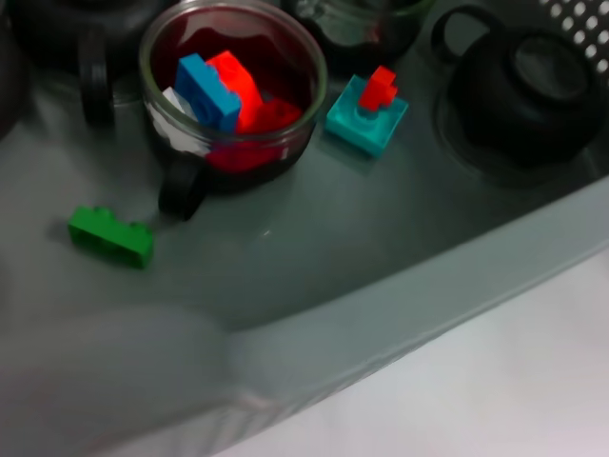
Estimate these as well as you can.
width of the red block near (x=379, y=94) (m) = 0.015
